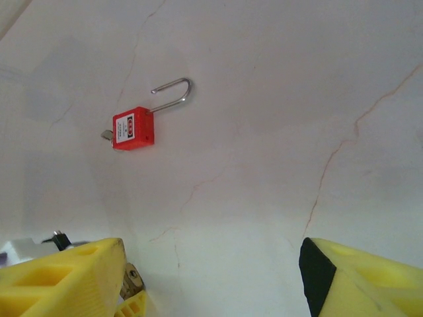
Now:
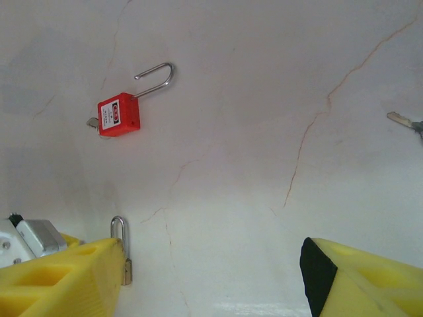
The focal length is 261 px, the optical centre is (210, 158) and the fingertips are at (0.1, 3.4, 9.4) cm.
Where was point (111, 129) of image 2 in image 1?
[125, 143]
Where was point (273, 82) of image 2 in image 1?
[296, 105]
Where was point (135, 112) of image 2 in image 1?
[150, 127]
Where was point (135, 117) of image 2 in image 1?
[149, 132]
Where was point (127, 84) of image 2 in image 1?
[144, 98]
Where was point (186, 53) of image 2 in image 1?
[205, 69]
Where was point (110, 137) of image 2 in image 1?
[124, 150]
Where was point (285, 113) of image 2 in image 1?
[308, 138]
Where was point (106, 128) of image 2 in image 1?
[119, 141]
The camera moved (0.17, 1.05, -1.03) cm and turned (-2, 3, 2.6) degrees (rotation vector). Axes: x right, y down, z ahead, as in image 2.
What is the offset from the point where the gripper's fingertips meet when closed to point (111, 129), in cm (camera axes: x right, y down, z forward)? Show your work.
In image 1: (125, 143)
Lens distortion: small
Corrected for the turn = (125, 143) rotated by (2, -3, -2.6) degrees = (109, 138)
Parallax in y = 138 - 129 = 9 px, too small to triangulate
Depth: about 28.1 cm
Right of the camera = (x - centre x) * depth / focal length = (111 - 210) * 28.1 / 261 = -10.7 cm
Down from the camera = (y - centre y) * depth / focal length = (129 - 158) * 28.1 / 261 = -3.1 cm
From the fingertips = (right, down, depth) - fingertips = (-10.7, -3.1, 28.1) - (0.1, 3.4, 9.4) = (-10.8, -6.5, 18.7) cm
Would closing now pinch that exact spot? no
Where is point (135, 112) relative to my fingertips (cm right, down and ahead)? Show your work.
In image 1: (150, 127)
Lens distortion: small
Corrected for the turn = (150, 127) rotated by (2, -3, -2.6) degrees = (134, 120)
Parallax in y = 120 - 112 = 8 px, too small to triangulate
Depth: about 28.2 cm
Right of the camera = (x - centre x) * depth / focal length = (135 - 210) * 28.2 / 261 = -8.1 cm
Down from the camera = (y - centre y) * depth / focal length = (112 - 158) * 28.2 / 261 = -5.0 cm
From the fingertips = (right, down, depth) - fingertips = (-8.1, -5.0, 28.2) - (0.1, 3.4, 9.4) = (-8.2, -8.4, 18.8) cm
Would closing now pinch that exact spot? no
